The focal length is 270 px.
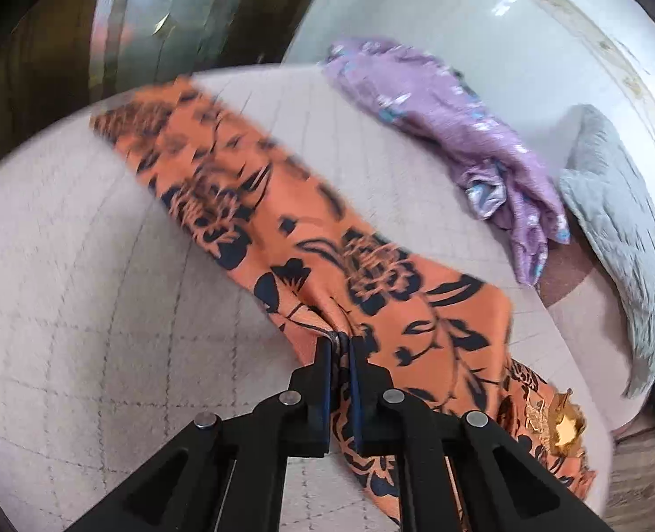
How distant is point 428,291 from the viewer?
198mm

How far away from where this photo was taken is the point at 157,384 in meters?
0.124

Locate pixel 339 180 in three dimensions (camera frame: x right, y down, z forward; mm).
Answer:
(12, -87, 265)

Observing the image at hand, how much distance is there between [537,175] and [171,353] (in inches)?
18.62

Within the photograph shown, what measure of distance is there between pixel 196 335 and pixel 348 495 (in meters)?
0.147

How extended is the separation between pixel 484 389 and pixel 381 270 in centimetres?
12.0

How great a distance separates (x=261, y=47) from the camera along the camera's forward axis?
1.796ft

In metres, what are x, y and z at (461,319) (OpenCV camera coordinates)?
(0.099, 0.039, 0.180)

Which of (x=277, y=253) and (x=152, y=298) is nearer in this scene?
(x=152, y=298)

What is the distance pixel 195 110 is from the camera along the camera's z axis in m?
0.232

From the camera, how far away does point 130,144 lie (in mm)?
183

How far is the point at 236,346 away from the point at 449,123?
37.0cm

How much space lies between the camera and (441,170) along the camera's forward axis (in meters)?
0.371

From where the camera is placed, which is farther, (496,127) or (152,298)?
(496,127)

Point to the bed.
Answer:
(93,301)

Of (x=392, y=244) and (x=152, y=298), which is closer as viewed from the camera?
(x=152, y=298)

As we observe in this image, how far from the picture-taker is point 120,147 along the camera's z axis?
178 mm

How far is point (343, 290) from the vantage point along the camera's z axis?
0.188 m
